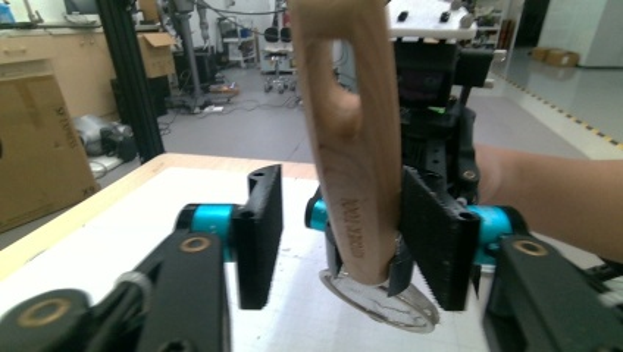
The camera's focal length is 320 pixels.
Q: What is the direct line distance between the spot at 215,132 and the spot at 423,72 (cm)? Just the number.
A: 268.3
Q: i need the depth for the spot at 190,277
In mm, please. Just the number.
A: 59
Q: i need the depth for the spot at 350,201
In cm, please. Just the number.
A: 10.7
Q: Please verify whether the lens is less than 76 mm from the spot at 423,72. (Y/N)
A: N
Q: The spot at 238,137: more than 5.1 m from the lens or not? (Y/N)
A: N
